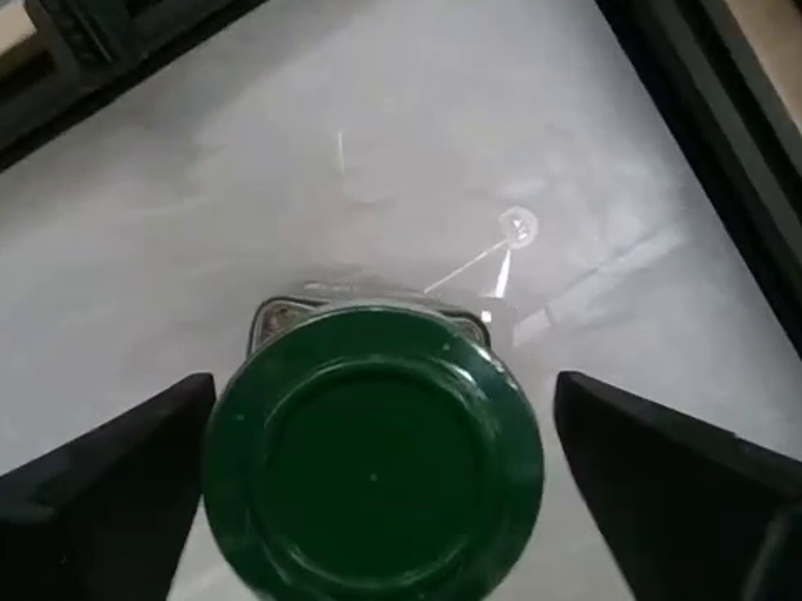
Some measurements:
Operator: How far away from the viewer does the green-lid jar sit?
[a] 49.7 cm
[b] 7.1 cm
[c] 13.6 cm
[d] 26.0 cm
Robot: [b] 7.1 cm
